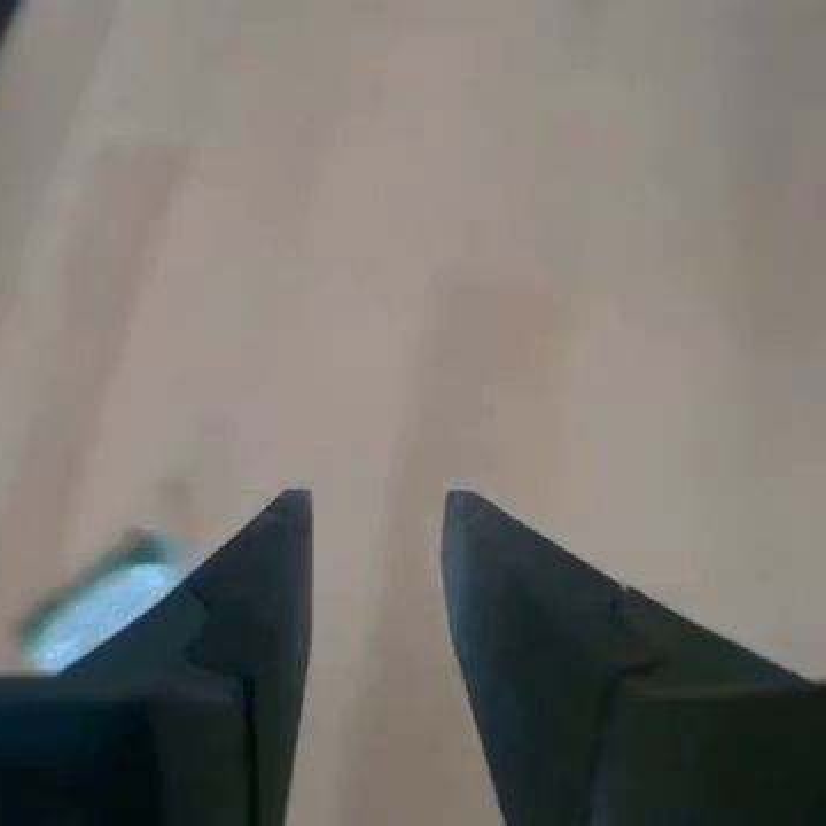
| hand-cam up/down offset from the gripper's centerline to the lone packet at 97,602 | 6.6 cm down. |
| the lone packet at 97,602 left-right relation to gripper | Left. |
| the lone packet at 97,602 along-axis distance ahead of gripper | 7.8 cm. |
